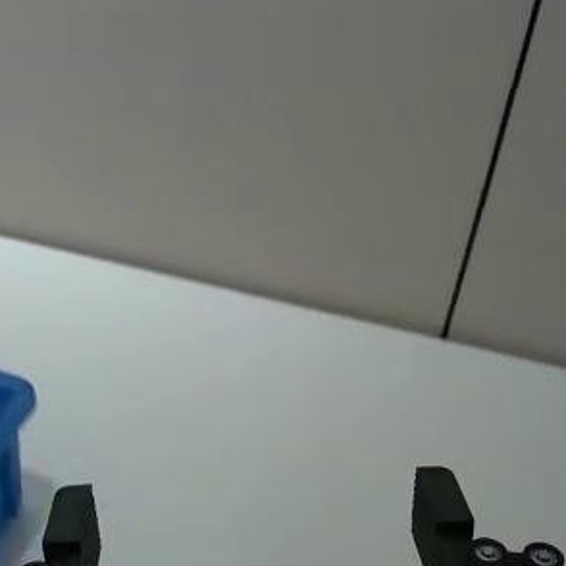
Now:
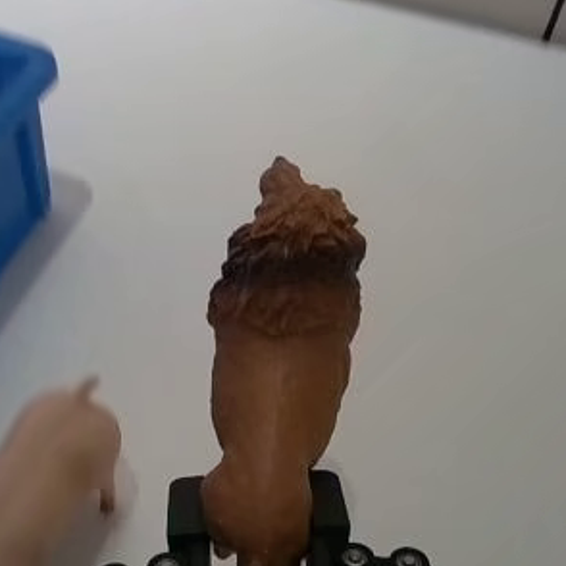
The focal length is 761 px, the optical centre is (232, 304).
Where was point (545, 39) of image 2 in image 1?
[443, 336]
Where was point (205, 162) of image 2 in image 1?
[156, 460]
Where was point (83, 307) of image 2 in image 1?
out of view
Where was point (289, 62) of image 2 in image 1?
[229, 362]
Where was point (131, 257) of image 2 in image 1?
hidden
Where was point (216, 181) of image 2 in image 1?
[166, 478]
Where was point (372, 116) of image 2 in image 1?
[300, 412]
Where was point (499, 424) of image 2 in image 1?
out of view
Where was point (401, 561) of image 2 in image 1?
on the gripper
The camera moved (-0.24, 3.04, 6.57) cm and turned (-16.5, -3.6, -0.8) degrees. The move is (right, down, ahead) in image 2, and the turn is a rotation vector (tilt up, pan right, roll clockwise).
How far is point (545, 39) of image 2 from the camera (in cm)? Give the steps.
Match in image 1: (443, 336)
Lens distortion: small
Without the rotation = (443, 336) rotated by (16.5, 3.6, 0.8) degrees = (504, 115)
Shift in y = 115 - 39 = 76 px
Pixels from centre = 115 - 304 = -189 px
Depth = (focal length * move down - pixels from centre * move ahead) / shift = (761 * 3.04 - (-189) * 6.57) / 76 = (2313.44 - (-1241.73)) / 76 = 3555.17 / 76 = 46.8 cm
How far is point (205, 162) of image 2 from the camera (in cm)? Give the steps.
Match in image 1: (156, 460)
Lens distortion: small
Without the rotation = (156, 460) rotated by (16.5, 3.6, 0.8) degrees = (205, 238)
Shift in y = 238 - 162 = 76 px
Pixels from centre = 238 - 304 = -66 px
Depth = (focal length * move down - pixels from centre * move ahead) / shift = (761 * 3.04 - (-66) * 6.57) / 76 = (2313.44 - (-433.62)) / 76 = 2747.06 / 76 = 36.1 cm
